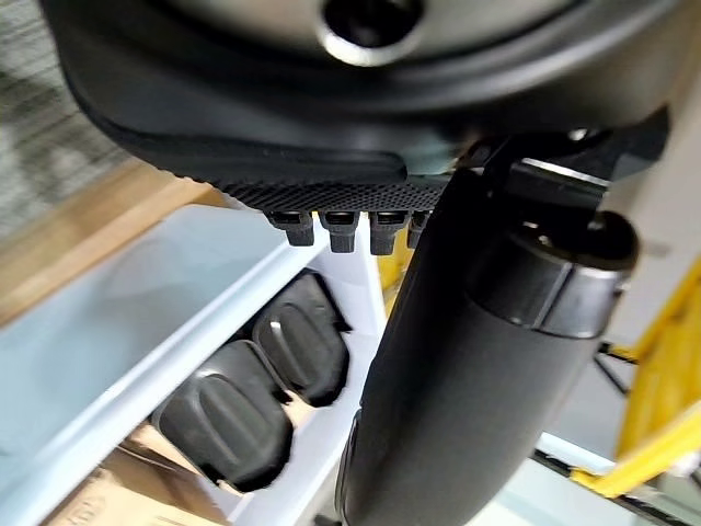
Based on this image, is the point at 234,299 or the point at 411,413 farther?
the point at 234,299

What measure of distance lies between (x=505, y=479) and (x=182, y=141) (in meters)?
0.091

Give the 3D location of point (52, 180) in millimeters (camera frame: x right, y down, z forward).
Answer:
(-515, -164, 536)

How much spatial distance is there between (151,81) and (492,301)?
60 millimetres

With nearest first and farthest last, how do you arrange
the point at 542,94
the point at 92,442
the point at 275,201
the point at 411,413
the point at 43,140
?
the point at 542,94 < the point at 411,413 < the point at 275,201 < the point at 92,442 < the point at 43,140

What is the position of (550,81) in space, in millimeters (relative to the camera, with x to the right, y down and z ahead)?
(23, -25, 42)

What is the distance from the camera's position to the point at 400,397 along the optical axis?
66 mm

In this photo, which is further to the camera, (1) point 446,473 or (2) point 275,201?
(2) point 275,201

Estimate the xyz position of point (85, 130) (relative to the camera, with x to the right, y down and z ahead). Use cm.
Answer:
(-47.2, -25.1, 55.1)

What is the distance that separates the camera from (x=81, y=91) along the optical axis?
0.050 meters

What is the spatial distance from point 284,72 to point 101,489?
0.433 m

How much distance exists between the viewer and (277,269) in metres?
0.338

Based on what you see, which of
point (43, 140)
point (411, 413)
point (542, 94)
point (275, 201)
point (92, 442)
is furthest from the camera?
point (43, 140)

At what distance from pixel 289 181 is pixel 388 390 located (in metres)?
0.046

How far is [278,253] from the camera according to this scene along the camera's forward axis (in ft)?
1.128

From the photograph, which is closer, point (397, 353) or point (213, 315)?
point (397, 353)

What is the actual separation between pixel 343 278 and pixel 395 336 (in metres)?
0.459

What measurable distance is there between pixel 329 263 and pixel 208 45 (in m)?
0.466

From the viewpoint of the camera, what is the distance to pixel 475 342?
0.056 metres

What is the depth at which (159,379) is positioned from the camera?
0.268 meters

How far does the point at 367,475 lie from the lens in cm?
7.6

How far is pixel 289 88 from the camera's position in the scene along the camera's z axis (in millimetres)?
46

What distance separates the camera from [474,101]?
4.5 cm
